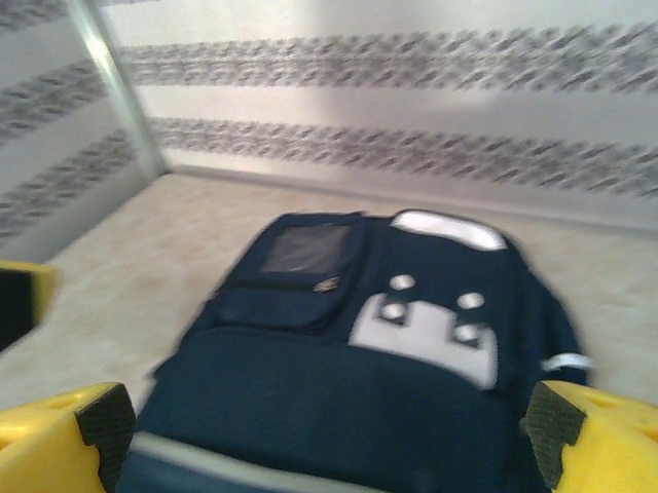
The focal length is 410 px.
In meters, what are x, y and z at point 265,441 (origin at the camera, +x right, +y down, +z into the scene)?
(-0.041, 0.124, 0.262)

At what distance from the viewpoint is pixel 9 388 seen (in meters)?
0.469

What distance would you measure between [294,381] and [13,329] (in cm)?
17.3

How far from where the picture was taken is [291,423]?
0.269 m

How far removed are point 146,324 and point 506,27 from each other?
56.9cm

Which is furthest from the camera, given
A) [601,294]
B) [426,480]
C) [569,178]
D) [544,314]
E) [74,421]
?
[569,178]

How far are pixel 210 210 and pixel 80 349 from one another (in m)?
0.304

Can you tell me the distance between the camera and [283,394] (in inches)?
11.21

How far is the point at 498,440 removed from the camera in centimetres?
26.0

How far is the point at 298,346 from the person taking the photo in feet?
1.022

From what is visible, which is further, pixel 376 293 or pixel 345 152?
pixel 345 152

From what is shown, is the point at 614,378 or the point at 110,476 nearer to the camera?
the point at 110,476

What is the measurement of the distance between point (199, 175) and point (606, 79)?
68.9 cm

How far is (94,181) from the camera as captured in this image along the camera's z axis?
0.772 m

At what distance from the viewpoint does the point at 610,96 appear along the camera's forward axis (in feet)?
1.522

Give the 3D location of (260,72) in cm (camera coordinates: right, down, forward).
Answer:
(-10.9, -28.5, 64.2)

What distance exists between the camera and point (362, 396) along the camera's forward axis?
27.8 centimetres

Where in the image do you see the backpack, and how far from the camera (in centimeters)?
[339,390], 28.2 centimeters
